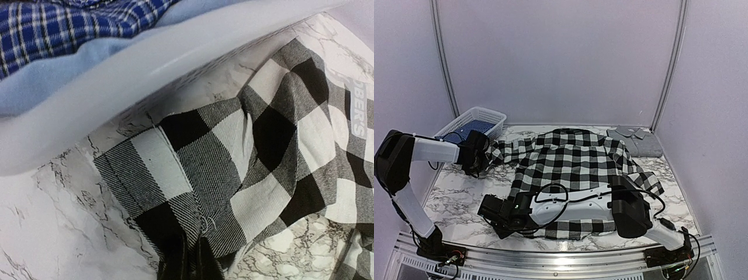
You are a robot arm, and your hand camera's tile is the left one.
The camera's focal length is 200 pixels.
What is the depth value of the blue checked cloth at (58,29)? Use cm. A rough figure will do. 4 cm, roughly.
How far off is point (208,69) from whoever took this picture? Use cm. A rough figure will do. About 16 cm.
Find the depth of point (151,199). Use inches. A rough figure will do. Roughly 4 in.
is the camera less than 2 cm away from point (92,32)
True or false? false
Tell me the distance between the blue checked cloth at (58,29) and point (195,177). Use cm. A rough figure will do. Best guess: 11 cm.
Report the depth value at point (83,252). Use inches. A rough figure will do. It's about 5 in away.
